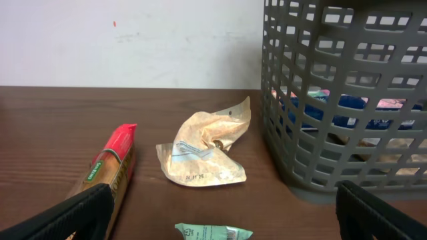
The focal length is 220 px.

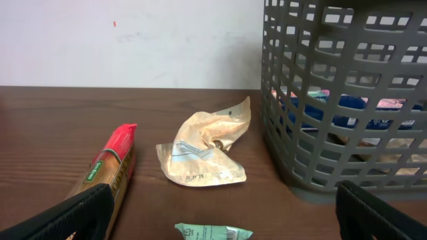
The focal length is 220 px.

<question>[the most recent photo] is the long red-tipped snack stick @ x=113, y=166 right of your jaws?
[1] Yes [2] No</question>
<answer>[2] No</answer>
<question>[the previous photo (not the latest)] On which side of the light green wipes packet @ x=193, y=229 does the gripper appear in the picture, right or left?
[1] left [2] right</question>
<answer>[2] right</answer>
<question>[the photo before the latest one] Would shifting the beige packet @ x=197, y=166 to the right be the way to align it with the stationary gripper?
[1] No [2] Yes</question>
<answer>[2] Yes</answer>
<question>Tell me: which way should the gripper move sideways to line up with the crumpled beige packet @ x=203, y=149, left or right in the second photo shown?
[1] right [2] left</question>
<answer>[2] left</answer>
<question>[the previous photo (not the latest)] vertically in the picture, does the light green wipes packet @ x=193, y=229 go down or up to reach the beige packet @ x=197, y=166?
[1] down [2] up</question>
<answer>[2] up</answer>
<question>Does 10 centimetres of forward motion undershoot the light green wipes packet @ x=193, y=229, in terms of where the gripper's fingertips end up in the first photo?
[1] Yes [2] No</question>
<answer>[2] No</answer>
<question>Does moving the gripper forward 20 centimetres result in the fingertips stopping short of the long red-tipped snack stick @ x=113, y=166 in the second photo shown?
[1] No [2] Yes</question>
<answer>[1] No</answer>
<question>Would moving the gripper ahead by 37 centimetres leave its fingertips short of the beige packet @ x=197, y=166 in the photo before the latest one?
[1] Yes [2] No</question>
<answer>[2] No</answer>
